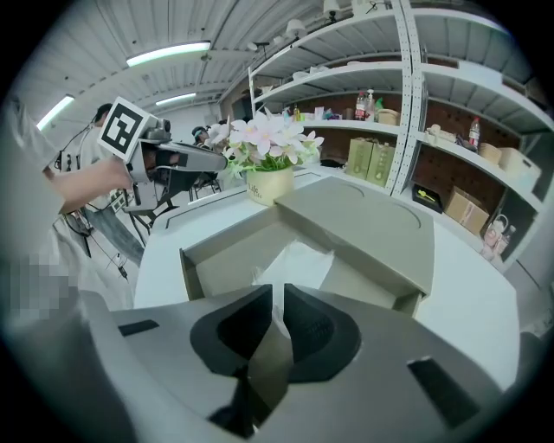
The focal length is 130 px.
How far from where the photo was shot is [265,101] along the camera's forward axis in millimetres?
1555

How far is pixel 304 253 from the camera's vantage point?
0.176 m

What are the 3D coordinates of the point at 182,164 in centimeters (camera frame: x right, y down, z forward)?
(-13.5, -8.0, 15.1)

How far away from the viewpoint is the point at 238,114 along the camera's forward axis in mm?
2229

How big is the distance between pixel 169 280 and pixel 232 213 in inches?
7.21

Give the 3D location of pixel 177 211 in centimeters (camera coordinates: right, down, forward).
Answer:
(-28.7, -2.9, 31.8)

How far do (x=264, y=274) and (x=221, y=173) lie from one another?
217.3 cm

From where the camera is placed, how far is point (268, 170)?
0.263m

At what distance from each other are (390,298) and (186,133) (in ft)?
21.022

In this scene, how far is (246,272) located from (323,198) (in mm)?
168

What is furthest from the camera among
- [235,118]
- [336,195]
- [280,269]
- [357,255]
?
[235,118]

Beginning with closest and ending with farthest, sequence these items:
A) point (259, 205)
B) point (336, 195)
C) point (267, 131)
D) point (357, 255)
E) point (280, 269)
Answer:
point (357, 255) → point (280, 269) → point (267, 131) → point (336, 195) → point (259, 205)

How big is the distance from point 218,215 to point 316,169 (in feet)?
3.726

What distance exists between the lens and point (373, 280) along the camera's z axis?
0.129 metres

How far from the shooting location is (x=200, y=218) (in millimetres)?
283

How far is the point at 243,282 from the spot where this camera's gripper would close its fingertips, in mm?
60

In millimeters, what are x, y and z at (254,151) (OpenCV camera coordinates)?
(-44, -126, 219)

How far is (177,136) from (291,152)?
613.6 cm

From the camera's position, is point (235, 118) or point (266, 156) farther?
point (235, 118)

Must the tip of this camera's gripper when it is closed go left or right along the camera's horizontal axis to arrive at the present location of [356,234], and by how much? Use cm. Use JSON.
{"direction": "right", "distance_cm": 10.0}

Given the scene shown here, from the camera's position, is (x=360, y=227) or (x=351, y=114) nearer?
(x=360, y=227)

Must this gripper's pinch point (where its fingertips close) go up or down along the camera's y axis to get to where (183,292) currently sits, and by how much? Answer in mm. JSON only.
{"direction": "down", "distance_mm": 44}

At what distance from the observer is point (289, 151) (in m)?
0.216

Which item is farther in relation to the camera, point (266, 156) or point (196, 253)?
point (266, 156)

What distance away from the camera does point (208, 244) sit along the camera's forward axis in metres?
0.175

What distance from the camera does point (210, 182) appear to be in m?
1.830

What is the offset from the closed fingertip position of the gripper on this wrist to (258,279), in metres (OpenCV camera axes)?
(-0.017, 0.018, 0.046)
